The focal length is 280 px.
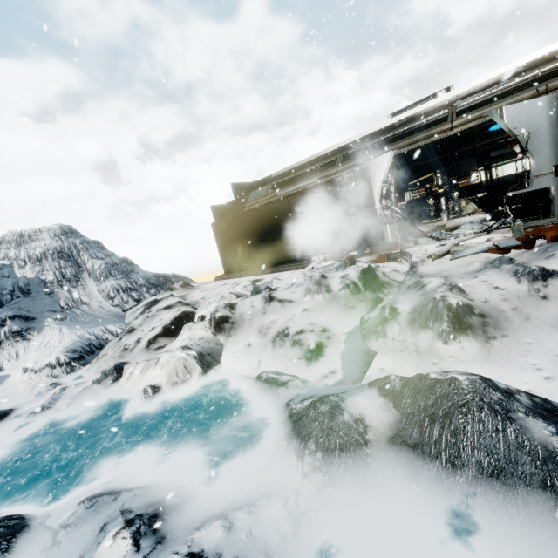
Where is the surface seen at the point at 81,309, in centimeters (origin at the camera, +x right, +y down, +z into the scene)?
(-838, 131, 1184)

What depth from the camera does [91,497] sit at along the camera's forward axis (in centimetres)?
311

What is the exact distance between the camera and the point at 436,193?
1510 centimetres

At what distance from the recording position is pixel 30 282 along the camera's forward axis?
1232cm

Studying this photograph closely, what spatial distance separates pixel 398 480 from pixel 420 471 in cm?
22

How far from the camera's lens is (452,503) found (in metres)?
2.30

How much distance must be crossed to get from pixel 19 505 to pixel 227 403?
287cm

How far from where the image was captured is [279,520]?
2475 mm

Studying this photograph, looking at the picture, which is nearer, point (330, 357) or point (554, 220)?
point (330, 357)

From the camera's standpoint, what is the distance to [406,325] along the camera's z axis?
4473 millimetres

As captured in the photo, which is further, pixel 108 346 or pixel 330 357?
pixel 108 346

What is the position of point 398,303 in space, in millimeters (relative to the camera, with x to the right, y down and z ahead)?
(2154, 450, 5051)

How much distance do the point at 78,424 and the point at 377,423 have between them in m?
5.50

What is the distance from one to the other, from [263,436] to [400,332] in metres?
2.60

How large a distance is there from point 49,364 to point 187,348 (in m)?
4.89

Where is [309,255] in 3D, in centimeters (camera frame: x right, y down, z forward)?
(120, -92, 1111)

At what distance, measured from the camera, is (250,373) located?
17.1 ft

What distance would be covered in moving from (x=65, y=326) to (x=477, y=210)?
1847 centimetres

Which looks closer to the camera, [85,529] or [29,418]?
[85,529]

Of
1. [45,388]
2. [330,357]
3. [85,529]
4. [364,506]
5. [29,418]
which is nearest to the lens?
[364,506]

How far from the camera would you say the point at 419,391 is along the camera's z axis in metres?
3.04

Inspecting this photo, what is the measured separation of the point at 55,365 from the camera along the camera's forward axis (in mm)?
7844

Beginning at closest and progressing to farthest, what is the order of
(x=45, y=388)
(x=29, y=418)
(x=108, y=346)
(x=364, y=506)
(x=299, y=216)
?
(x=364, y=506), (x=29, y=418), (x=45, y=388), (x=108, y=346), (x=299, y=216)
